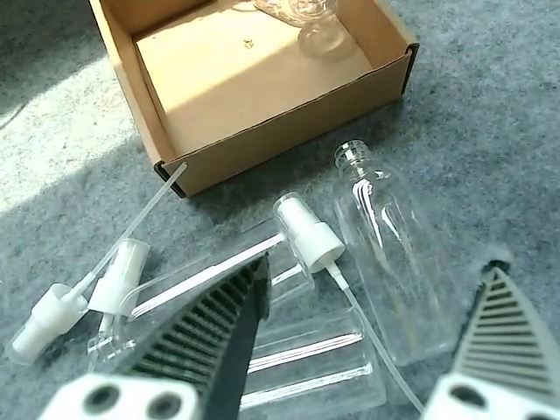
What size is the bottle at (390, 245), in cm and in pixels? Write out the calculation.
Real size ≈ 12.3 cm
Endpoints: (350, 142), (434, 354)
Apparent size = √((434 − 350)² + (354 − 142)²) = 228 px
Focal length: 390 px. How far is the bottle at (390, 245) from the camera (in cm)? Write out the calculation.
Distance = focal length × real size / apparent size = 390 × 12.3 / 228 = 21.0 cm
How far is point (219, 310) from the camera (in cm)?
10.6
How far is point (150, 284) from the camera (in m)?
0.222
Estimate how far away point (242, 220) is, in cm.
22.9
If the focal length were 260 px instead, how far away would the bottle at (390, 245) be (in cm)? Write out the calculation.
Distance = focal length × real size / apparent size = 260 × 12.3 / 228 = 14.0 cm
